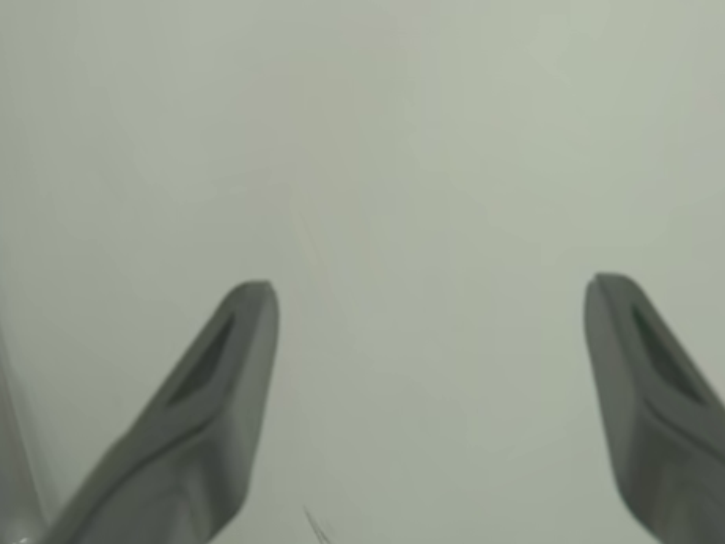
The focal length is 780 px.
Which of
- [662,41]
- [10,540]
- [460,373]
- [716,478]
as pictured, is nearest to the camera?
[716,478]

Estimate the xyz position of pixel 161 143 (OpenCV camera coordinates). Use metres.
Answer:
(-0.133, -0.086, 0.522)

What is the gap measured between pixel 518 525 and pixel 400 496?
0.084 m

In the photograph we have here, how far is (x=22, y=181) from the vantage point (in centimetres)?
61.4

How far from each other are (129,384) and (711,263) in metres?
0.454

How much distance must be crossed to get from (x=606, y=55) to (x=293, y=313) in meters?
0.258

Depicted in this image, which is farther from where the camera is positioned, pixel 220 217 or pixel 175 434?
pixel 220 217

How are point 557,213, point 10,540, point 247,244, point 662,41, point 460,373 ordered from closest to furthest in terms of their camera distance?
1. point 662,41
2. point 557,213
3. point 460,373
4. point 247,244
5. point 10,540

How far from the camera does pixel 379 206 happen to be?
447 millimetres

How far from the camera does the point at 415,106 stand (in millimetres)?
412

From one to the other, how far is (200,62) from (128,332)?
0.233 m

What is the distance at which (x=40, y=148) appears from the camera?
59.1cm

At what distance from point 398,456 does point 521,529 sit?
0.292ft

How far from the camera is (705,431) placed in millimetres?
79

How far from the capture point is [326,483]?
55.2 centimetres

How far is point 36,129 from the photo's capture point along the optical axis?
0.585 metres

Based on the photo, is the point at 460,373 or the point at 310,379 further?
the point at 310,379

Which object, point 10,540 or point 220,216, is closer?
point 220,216

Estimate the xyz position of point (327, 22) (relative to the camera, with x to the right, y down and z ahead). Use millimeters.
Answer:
(-18, -136, 424)

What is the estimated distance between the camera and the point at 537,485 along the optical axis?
454 millimetres

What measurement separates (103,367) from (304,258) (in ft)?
0.809

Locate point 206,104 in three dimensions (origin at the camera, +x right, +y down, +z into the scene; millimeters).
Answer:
(-96, -105, 490)

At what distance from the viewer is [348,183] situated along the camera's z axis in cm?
45.2
